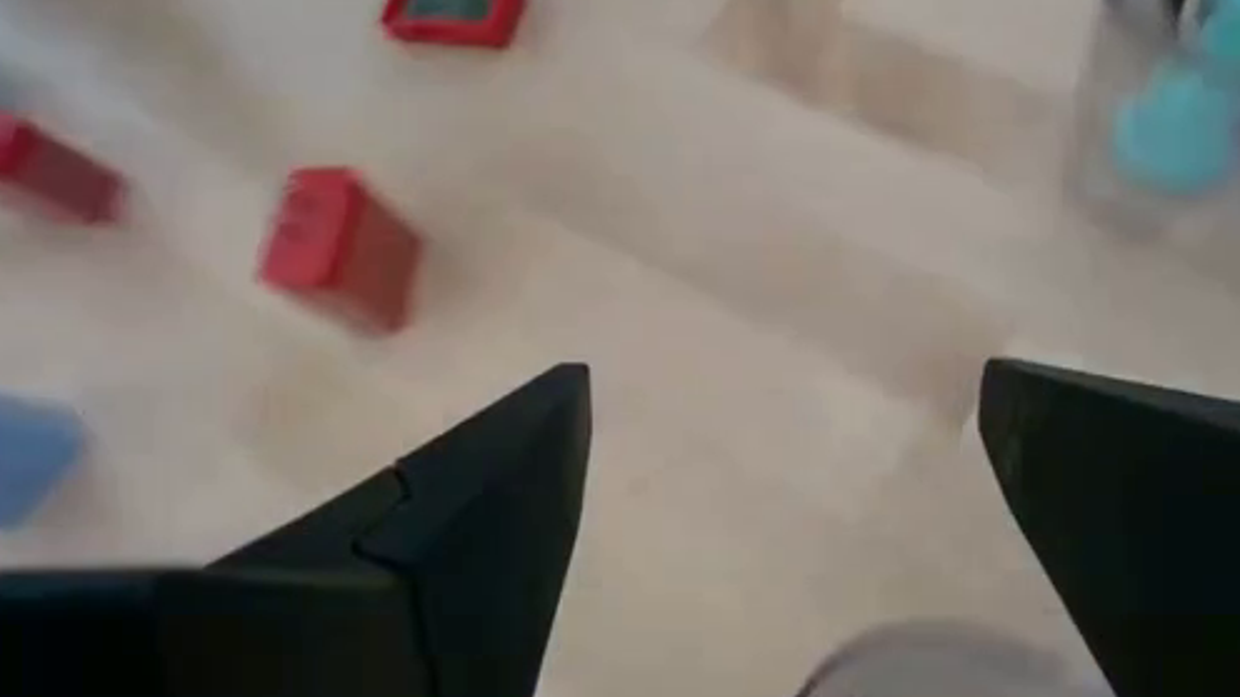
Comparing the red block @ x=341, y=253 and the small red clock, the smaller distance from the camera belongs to the red block.
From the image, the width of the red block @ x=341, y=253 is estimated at 5.7 cm.
